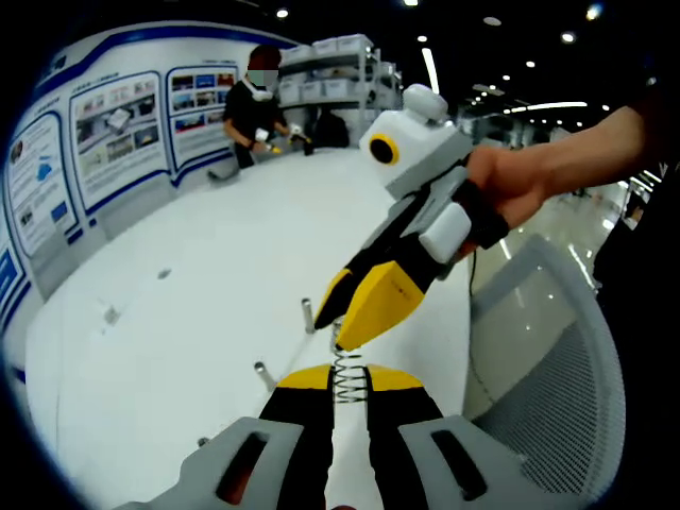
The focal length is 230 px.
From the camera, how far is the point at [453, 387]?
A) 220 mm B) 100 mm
A)
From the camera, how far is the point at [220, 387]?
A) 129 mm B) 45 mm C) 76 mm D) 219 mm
D)
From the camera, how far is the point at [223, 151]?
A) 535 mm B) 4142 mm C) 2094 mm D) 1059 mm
C)
